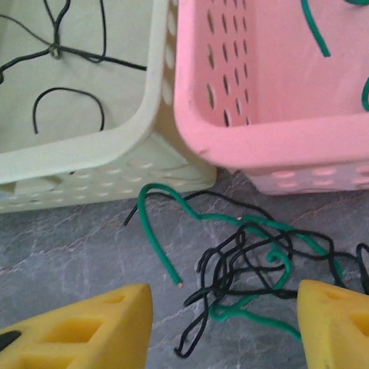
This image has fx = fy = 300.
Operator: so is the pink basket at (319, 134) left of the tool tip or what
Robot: No.
